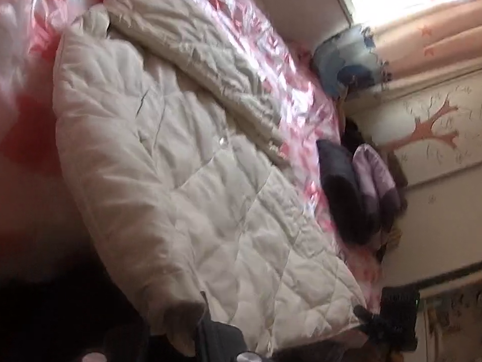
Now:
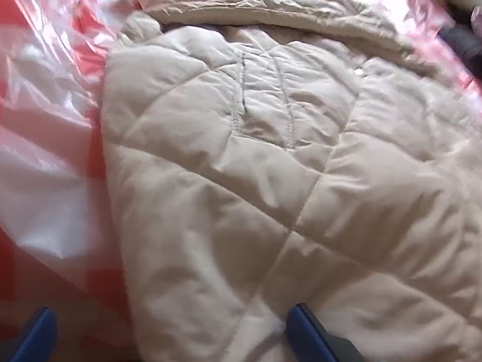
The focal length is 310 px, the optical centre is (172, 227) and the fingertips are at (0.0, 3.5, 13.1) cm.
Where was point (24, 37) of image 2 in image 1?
out of view
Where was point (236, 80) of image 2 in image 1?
[130, 113]
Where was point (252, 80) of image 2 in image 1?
[139, 119]
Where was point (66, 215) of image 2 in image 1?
out of view
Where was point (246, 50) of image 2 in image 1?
[151, 88]
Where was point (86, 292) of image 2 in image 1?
out of view
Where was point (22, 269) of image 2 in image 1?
out of view
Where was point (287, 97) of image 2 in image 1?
[155, 147]
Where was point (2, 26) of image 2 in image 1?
out of view
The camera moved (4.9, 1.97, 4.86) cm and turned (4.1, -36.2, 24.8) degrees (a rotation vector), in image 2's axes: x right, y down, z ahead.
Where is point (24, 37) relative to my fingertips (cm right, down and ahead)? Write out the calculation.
In image 1: out of view, so can't triangulate
Estimated depth ≈ 16.6 cm
Right of the camera ≈ -10.2 cm
Down from the camera ≈ -13.1 cm
From the fingertips = (right, down, depth) - fingertips = (-10.2, -13.1, 16.6) - (0.0, 3.5, 13.1) = (-10.2, -16.6, 3.5) cm
Would the fingertips close on that exact spot? no
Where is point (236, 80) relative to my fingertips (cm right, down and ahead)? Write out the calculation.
In image 1: (130, 113)
Lens distortion: too large to triangulate
Estimated depth ≈ 18.9 cm
Right of the camera ≈ 4.3 cm
Down from the camera ≈ -9.9 cm
From the fingertips = (right, down, depth) - fingertips = (4.3, -9.9, 18.9) - (0.0, 3.5, 13.1) = (4.3, -13.4, 5.8) cm
Would the fingertips close on that exact spot? no
